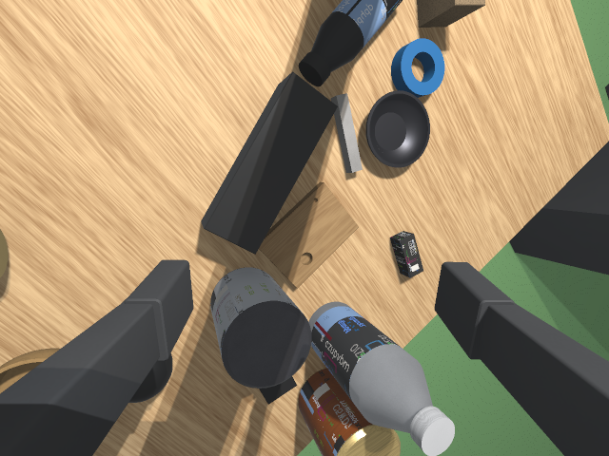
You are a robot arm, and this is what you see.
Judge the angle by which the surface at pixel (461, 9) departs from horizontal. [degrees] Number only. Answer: 88
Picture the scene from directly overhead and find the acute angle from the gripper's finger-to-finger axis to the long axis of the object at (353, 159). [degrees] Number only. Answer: 74
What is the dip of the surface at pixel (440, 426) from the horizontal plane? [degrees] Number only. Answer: 0
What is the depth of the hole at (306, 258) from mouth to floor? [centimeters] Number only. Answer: 0.7
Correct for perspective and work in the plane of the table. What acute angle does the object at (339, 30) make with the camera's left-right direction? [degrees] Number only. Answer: 49
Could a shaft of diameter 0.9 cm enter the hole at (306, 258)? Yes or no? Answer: Yes
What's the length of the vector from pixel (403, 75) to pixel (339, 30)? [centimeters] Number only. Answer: 9.7
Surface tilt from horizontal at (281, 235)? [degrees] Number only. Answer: 0
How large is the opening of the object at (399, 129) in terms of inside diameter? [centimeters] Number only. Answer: 7.8
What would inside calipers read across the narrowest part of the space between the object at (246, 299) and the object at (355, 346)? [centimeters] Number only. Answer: 4.6
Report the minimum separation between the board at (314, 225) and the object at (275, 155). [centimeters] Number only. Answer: 0.8
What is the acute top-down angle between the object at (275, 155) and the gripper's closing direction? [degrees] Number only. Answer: 60
